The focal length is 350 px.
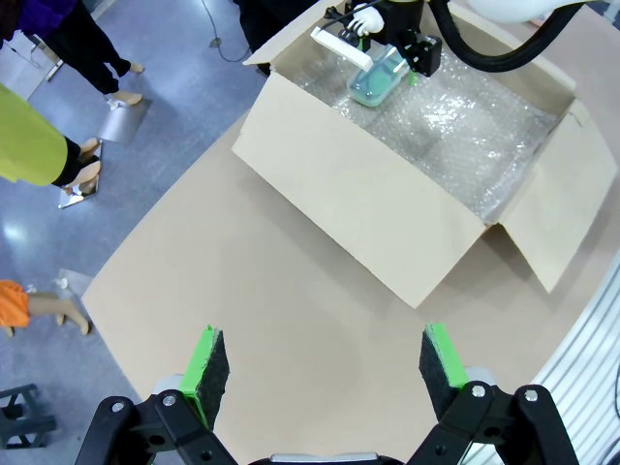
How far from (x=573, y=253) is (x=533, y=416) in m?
0.40

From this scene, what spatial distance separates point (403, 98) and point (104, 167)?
72.19 inches

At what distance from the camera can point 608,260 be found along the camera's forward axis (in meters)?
0.39

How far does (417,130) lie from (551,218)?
233mm

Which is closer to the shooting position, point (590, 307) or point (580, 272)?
point (580, 272)

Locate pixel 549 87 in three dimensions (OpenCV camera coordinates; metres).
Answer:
(0.350, -0.219, 0.393)

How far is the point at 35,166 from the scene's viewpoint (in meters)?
1.22

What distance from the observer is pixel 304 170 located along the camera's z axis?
0.44m

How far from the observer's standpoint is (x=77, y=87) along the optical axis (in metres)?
2.02

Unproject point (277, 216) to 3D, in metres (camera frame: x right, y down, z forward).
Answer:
(-0.046, -0.031, 0.498)

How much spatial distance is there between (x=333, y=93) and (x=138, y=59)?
2093mm

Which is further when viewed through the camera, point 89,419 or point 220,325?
point 89,419

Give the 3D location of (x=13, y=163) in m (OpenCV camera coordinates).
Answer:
(-1.265, -0.319, 1.087)

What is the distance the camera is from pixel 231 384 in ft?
1.49

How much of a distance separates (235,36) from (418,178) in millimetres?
1890

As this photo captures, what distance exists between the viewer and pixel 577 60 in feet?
1.54

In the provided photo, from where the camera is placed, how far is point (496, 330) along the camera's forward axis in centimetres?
40.7

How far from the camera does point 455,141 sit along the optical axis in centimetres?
47.2

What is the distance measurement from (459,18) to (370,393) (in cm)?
55.5

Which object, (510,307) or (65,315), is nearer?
(510,307)

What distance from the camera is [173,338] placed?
0.48 meters

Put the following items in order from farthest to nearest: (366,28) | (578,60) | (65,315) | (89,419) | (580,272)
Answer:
(65,315), (89,419), (578,60), (580,272), (366,28)

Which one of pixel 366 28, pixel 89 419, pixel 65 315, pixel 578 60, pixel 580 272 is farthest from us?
pixel 65 315
